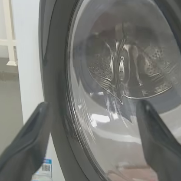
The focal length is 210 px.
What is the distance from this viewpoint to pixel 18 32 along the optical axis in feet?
1.61

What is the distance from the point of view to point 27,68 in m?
0.53

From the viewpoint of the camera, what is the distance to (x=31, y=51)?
1.662 feet

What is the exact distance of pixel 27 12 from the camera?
0.47 m
